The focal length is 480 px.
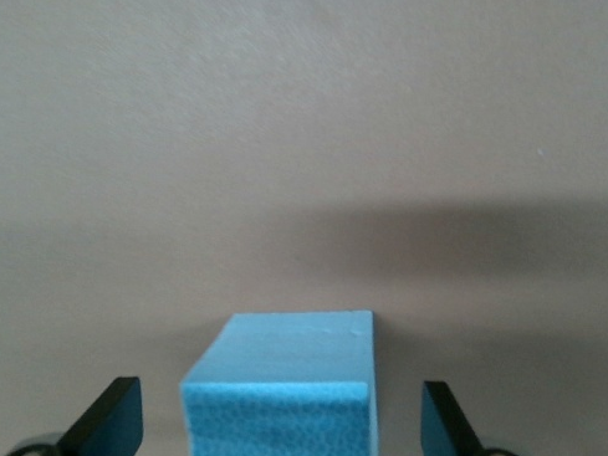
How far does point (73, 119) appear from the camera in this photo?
0.670ft

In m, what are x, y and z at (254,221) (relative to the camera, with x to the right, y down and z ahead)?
(-0.020, -0.003, 0.201)

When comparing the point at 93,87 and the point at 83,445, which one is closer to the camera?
the point at 83,445

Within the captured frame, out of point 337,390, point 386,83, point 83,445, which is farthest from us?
point 386,83

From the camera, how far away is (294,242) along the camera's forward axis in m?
0.200

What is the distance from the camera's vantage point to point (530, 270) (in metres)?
0.188

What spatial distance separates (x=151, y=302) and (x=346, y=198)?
97mm

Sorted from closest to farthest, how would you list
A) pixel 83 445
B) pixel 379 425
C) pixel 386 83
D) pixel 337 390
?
pixel 83 445
pixel 337 390
pixel 386 83
pixel 379 425

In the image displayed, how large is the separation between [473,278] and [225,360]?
10.1cm

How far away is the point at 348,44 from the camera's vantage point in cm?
18.3

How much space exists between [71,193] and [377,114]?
0.135m

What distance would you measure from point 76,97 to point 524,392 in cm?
22.4

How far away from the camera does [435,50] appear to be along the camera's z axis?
179 mm

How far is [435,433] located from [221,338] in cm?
8.6

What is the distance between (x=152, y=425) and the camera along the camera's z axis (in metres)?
0.224

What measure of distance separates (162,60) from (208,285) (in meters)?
0.095

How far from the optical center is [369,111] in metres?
0.186

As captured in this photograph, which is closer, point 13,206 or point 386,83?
point 386,83

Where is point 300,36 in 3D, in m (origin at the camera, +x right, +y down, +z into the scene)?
(-0.001, -0.074, 0.185)

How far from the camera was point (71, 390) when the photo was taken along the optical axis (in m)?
0.228

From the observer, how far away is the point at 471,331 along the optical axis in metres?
0.196

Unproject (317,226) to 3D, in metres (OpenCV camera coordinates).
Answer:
(0.006, -0.001, 0.197)
